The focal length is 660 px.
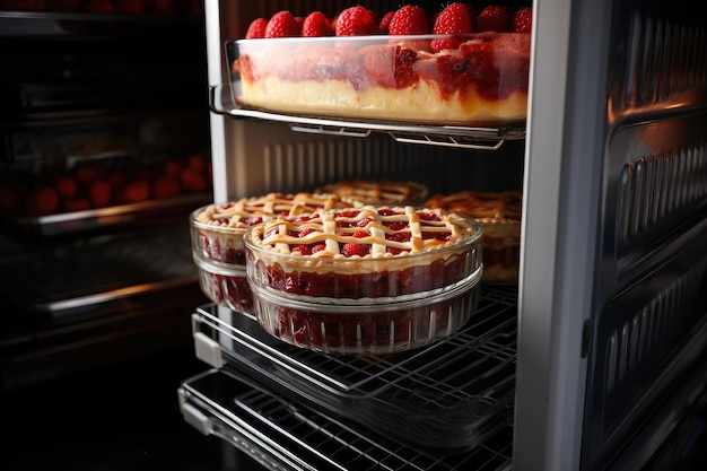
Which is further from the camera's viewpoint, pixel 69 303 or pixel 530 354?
pixel 69 303

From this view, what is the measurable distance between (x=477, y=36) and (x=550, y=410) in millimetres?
364

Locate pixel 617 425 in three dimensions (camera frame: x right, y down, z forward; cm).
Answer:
(31, 22, 77)

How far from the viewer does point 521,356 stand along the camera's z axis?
2.04 ft

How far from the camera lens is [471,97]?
2.23 feet

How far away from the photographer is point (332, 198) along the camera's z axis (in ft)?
3.32

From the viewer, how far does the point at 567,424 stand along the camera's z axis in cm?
64

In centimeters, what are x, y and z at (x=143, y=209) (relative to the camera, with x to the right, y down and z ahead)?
(-52, -6, 165)

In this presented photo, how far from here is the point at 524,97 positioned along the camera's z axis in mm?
650

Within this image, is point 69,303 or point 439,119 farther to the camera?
point 69,303

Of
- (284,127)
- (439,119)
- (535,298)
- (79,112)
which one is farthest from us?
(79,112)

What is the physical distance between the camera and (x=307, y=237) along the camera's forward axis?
0.76m

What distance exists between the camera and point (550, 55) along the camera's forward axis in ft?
1.78

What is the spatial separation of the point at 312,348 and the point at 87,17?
3.56ft

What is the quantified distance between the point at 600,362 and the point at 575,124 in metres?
0.28

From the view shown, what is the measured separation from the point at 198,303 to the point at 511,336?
3.57 ft

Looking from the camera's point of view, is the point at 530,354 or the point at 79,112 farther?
the point at 79,112

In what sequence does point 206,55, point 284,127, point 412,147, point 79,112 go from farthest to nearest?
1. point 206,55
2. point 79,112
3. point 412,147
4. point 284,127

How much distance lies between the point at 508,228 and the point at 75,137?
106cm

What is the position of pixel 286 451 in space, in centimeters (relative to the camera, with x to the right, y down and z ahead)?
(-8, 26, 80)

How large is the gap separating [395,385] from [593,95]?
38 centimetres

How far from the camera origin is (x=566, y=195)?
1.85ft

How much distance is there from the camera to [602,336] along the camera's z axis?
0.69 metres
